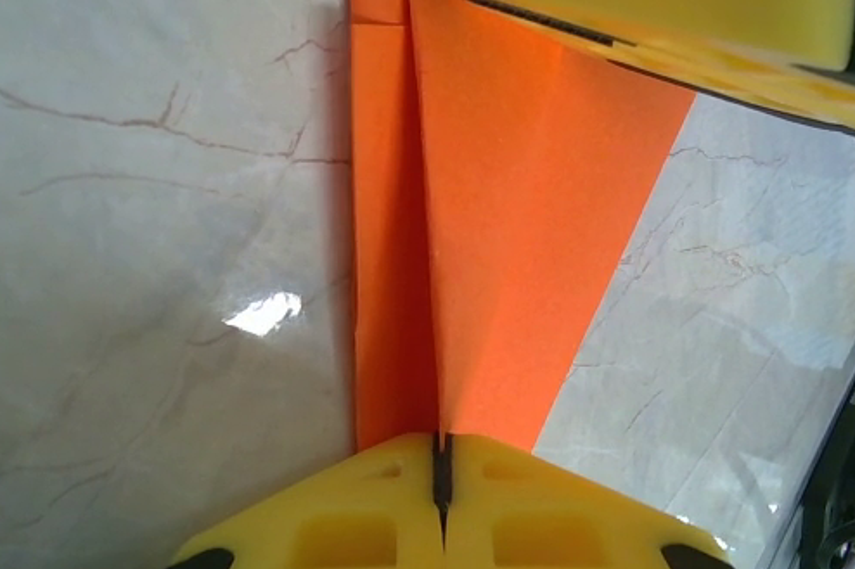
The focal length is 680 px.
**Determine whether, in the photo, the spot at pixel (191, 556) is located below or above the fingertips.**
below

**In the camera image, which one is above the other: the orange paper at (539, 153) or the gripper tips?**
the orange paper at (539, 153)

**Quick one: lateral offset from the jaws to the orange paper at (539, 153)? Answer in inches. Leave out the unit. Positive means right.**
+0.6

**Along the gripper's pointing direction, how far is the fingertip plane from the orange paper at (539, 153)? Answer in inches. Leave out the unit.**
1.3

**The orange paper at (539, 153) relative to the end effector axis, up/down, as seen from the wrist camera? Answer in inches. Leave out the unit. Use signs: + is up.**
+1.4

